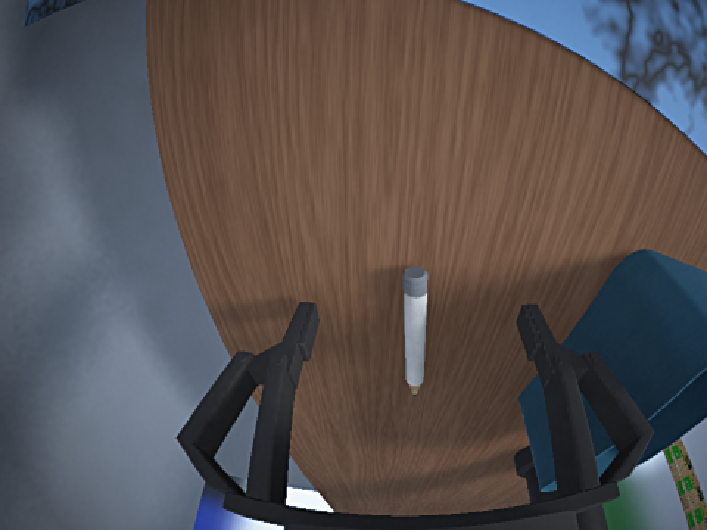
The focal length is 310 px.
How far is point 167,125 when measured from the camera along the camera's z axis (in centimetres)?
10.0

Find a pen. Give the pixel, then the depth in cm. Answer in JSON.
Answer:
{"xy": [414, 324], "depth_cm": 13.1}

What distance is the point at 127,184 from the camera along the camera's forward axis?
0.431 m

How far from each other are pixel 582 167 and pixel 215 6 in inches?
5.69

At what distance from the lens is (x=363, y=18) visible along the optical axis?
7.4cm

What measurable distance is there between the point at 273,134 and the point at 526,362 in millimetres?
175

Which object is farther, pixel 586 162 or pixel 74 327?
pixel 74 327

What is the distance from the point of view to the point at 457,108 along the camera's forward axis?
0.285 feet

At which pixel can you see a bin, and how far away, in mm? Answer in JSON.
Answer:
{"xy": [654, 354], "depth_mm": 77}

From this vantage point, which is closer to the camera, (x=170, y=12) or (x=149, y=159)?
(x=170, y=12)

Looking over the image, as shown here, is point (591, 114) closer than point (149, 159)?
Yes

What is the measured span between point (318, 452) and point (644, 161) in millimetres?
331

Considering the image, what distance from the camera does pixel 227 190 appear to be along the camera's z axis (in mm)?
114

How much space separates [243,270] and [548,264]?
0.448ft

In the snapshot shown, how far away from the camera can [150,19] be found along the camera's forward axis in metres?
0.074

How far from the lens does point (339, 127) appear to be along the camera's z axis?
96 millimetres

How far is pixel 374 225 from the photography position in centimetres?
11.6

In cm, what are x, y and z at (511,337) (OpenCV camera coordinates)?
(8.2, 3.9, 14.5)

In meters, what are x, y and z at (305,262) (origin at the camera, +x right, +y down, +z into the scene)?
(-0.020, -0.001, 0.130)
